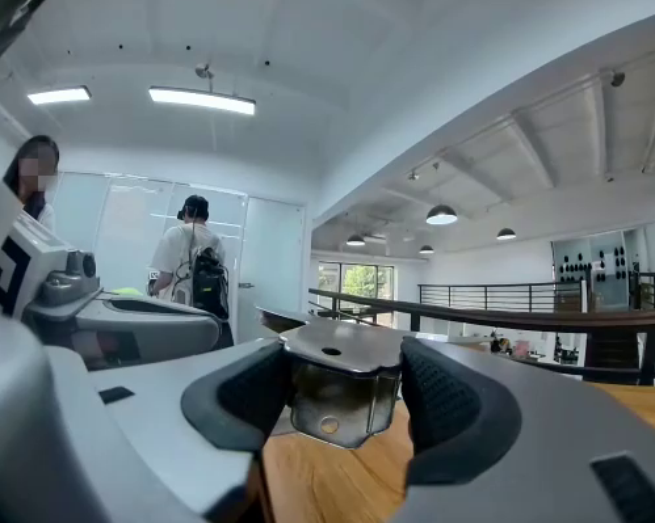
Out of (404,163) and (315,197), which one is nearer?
(404,163)

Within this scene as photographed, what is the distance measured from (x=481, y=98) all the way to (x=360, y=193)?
1535 mm

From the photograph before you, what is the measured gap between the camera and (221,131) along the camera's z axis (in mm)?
2641

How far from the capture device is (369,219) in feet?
21.460

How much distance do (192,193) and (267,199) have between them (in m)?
1.139

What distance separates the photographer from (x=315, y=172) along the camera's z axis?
321.2 centimetres

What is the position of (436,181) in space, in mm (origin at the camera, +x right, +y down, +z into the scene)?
(2606, -1897, 4072)

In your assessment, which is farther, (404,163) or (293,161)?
(293,161)

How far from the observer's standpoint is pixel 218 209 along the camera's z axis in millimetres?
2683

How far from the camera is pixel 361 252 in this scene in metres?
6.586

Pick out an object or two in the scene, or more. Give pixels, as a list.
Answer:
- bracket (340, 392)

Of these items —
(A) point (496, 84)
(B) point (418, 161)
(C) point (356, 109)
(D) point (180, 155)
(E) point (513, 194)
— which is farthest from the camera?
(E) point (513, 194)

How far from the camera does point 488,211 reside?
15.936ft

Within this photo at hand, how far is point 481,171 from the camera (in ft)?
11.305

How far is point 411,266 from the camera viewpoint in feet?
23.489

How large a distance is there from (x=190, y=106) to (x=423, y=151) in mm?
3381

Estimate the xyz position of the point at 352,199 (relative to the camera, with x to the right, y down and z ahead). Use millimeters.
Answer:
(305, -764, 2350)

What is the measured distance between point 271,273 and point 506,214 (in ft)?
20.971
